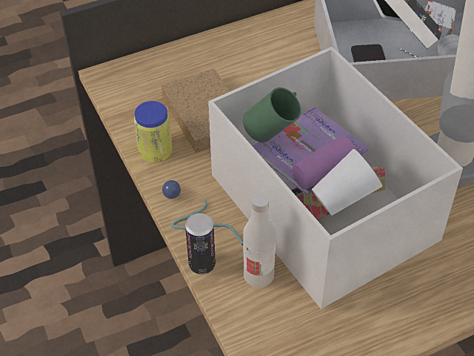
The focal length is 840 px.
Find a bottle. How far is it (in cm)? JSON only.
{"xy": [259, 244], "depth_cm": 152.4}
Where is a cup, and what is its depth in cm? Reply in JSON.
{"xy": [346, 183], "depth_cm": 150.9}
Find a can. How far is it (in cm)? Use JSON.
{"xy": [200, 243], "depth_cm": 156.8}
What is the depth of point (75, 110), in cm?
313.0
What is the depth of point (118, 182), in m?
2.396
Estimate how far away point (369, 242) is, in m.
1.523
